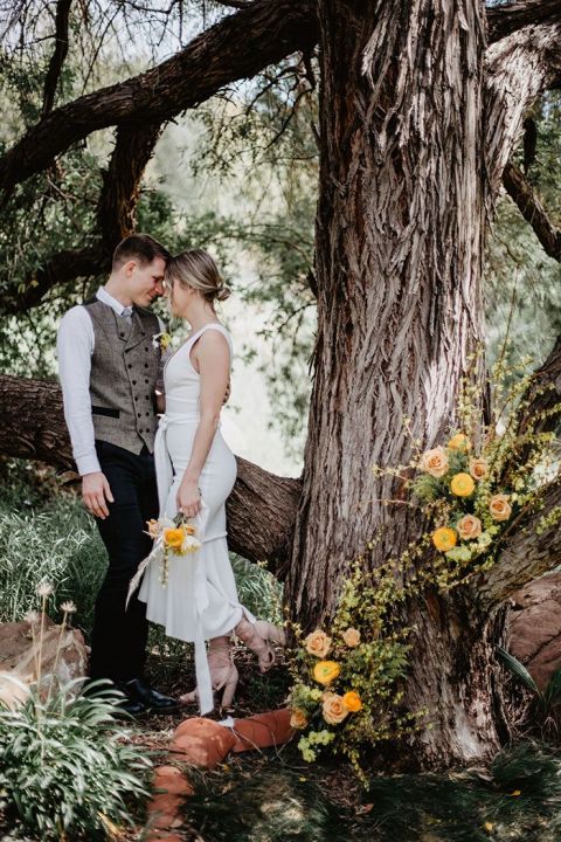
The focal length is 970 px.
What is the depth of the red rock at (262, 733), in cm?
388.7
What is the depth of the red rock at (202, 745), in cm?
365.8
